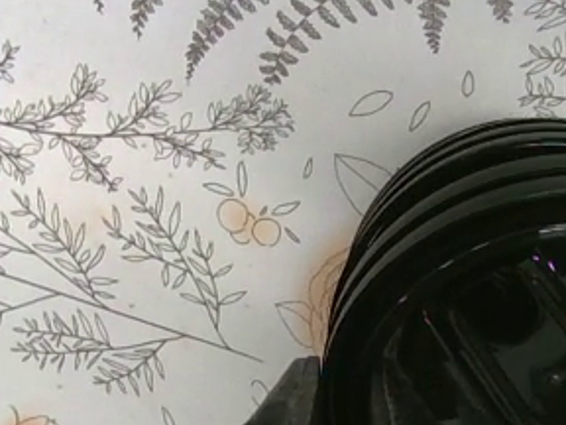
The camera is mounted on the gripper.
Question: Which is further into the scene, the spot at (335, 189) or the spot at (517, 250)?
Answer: The spot at (335, 189).

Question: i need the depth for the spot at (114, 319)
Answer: 23.4 centimetres.

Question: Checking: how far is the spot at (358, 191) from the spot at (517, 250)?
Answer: 9.1 centimetres.

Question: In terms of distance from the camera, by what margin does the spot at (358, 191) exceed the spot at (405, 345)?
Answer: 6.5 centimetres.

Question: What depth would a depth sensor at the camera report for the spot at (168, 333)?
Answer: 23.1 centimetres.

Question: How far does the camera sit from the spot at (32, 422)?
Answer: 24.4 centimetres.

